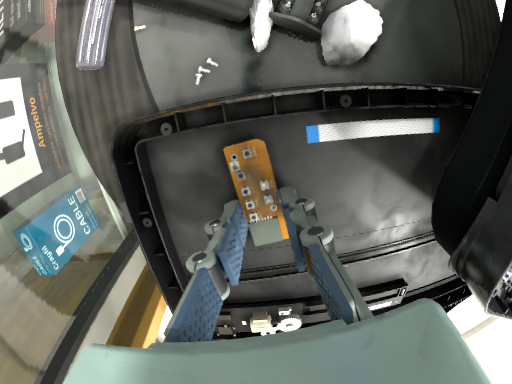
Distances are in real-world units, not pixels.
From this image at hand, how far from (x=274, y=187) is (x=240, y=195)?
2.7cm

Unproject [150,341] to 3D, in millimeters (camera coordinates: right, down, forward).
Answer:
(-138, 196, 247)

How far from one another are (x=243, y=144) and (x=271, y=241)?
0.277 ft

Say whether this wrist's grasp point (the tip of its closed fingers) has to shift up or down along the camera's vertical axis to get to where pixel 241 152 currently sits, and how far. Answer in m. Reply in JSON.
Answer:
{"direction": "up", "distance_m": 0.048}

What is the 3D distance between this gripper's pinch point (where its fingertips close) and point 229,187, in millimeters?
41

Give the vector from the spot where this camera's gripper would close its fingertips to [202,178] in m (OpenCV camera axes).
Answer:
(-0.048, -0.031, 0.018)

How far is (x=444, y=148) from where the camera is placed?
0.17 m

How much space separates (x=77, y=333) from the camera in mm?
153

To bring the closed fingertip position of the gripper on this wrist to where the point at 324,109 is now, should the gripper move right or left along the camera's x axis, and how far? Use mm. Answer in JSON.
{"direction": "right", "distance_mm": 41}

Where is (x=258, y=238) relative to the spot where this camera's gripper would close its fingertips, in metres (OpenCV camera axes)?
(-0.003, 0.019, 0.027)

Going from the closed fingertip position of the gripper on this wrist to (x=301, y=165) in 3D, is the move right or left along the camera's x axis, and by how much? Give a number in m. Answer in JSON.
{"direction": "right", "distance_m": 0.031}

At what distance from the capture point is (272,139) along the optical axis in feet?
0.57

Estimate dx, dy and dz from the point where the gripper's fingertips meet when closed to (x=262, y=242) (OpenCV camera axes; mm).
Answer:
(1, 23, 29)

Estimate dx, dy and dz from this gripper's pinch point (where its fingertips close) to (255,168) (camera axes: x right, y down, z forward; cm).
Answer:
(-0.5, -3.7, 0.4)

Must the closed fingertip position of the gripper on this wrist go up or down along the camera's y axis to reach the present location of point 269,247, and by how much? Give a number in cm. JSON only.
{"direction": "down", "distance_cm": 3.1}

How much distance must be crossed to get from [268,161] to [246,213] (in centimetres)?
4.6

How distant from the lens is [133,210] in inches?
6.70

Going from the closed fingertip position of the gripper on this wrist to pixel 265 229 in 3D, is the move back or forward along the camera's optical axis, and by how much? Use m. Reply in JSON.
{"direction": "forward", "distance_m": 0.023}

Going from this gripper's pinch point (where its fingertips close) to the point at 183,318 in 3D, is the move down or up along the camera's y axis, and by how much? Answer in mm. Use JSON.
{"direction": "down", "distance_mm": 27}

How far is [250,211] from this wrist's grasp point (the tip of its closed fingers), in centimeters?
2.1
